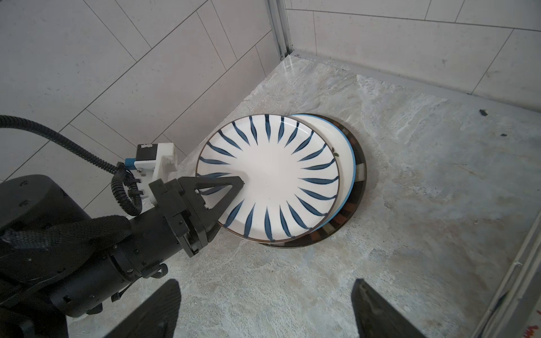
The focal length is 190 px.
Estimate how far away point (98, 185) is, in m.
0.417
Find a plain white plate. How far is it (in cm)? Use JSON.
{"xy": [327, 130], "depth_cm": 29.9}
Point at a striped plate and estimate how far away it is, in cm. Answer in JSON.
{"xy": [267, 149], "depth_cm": 30.2}
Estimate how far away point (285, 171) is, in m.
0.284
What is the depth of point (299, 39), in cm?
47.7
